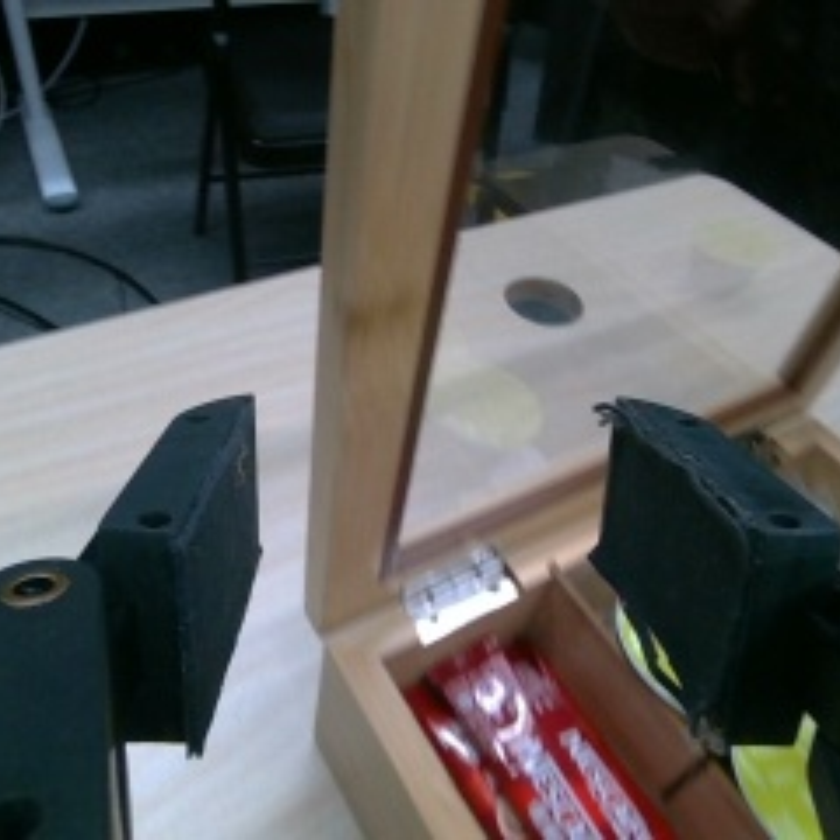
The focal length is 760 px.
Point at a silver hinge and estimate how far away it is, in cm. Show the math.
Pixel: (456, 593)
Edge pixels: (446, 569), (471, 619)
Size in pixels = √((471 - 446)² + (619 - 569)²) = 56 px
Real size ≈ 1.7 cm
Depth = focal length · real size / size in pixels = 760 · 1.7 / 56 = 23.1 cm
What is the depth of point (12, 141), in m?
1.79
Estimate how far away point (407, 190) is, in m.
0.13
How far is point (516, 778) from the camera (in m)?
0.22
